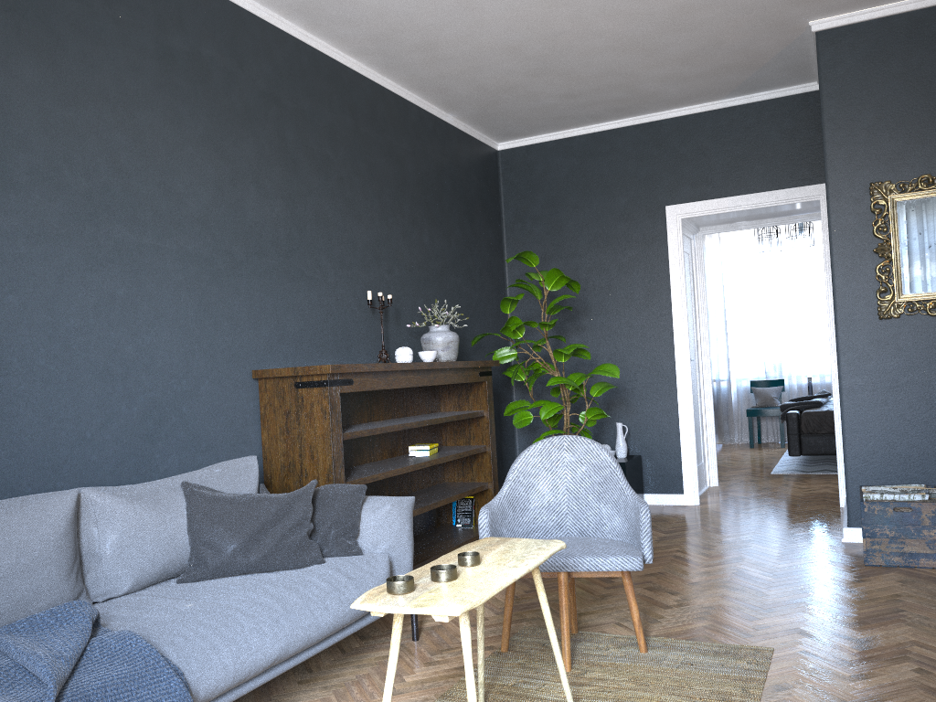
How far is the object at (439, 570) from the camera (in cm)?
217.9
